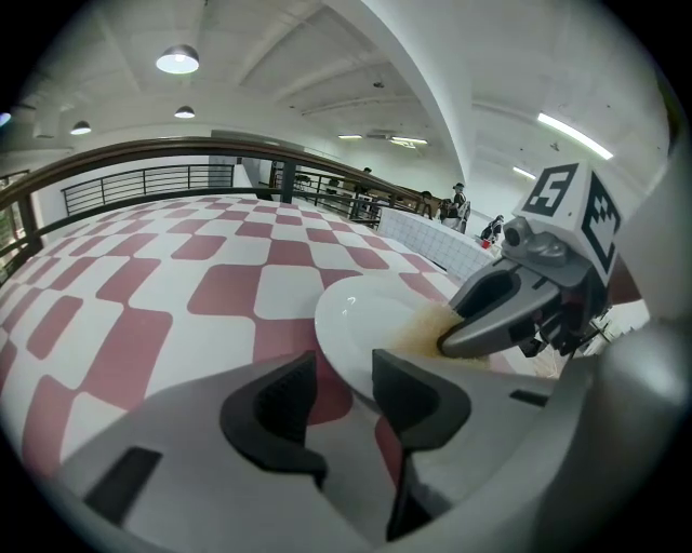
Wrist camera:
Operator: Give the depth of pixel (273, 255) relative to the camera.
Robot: Roughly 22.1cm from the viewpoint.
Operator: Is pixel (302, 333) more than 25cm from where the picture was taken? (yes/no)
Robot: No
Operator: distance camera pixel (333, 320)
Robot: Depth: 14.0cm.
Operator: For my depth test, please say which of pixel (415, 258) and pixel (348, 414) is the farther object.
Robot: Pixel (415, 258), I'd say.
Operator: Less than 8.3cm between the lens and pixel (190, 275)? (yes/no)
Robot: No
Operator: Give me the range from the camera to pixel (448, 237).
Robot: 104.9cm or so.
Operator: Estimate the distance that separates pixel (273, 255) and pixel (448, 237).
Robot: Close to 121.6cm.
